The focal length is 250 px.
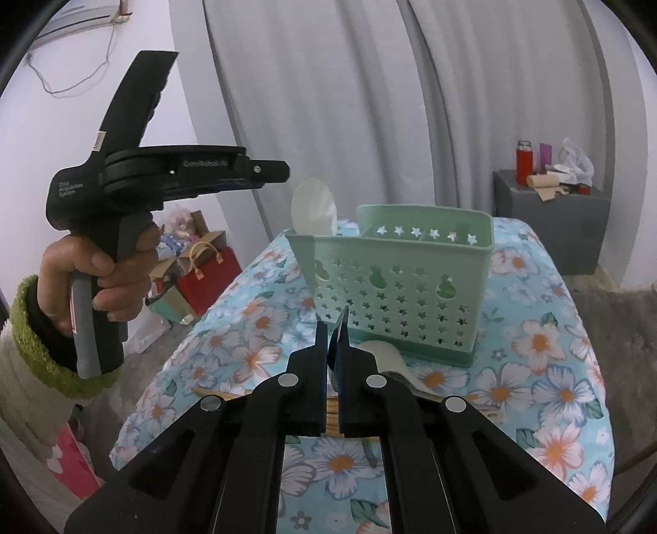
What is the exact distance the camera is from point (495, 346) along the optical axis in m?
0.219

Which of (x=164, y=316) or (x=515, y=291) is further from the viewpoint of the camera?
(x=164, y=316)

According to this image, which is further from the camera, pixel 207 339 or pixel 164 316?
pixel 164 316

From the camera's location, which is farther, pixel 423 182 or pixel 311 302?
pixel 423 182

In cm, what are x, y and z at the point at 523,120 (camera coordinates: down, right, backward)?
(-71.2, 89.0, -78.8)

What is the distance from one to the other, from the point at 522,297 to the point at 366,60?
3.812 ft

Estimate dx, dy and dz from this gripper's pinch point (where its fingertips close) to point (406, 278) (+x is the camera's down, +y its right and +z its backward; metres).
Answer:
(-0.030, 0.054, -0.065)

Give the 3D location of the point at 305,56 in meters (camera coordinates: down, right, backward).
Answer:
(-1.027, -0.150, -0.888)

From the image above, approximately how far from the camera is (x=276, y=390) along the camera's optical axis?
7.2 cm

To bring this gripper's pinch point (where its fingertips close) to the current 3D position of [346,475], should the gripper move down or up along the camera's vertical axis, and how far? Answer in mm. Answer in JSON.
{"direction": "down", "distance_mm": 131}

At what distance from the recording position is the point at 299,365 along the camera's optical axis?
0.294ft

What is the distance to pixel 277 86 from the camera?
1.024 m

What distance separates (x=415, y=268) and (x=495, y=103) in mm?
1166

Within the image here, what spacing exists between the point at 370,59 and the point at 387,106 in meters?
0.253

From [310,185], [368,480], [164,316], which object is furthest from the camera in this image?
[164,316]

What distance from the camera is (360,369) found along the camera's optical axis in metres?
0.087

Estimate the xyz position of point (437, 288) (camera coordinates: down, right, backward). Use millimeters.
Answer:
(15, 78, -185)

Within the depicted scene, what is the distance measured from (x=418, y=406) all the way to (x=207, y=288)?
1.340 meters

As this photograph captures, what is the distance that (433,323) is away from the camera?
210 mm

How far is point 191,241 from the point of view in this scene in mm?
1208

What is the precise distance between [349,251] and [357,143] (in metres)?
1.067

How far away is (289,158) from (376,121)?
0.505m

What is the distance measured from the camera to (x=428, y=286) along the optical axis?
18.7 cm

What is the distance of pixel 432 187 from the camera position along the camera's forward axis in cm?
101.0

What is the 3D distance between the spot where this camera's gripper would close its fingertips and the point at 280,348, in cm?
17.6

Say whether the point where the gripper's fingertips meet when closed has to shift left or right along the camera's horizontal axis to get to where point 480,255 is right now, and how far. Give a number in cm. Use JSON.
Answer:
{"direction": "right", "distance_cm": 9.4}

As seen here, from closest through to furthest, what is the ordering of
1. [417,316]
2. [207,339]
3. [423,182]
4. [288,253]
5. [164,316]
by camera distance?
[417,316], [207,339], [288,253], [423,182], [164,316]
